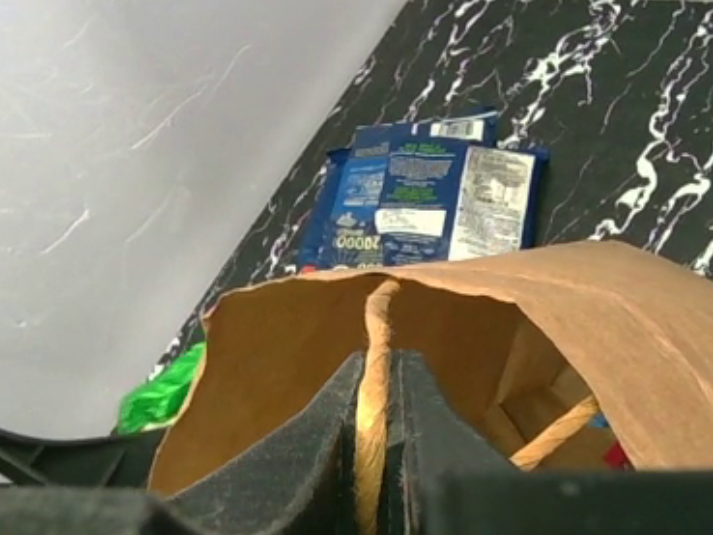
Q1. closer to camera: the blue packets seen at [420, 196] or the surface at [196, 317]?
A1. the blue packets seen at [420, 196]

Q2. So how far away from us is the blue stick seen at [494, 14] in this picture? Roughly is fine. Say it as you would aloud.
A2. can't see any blue stick

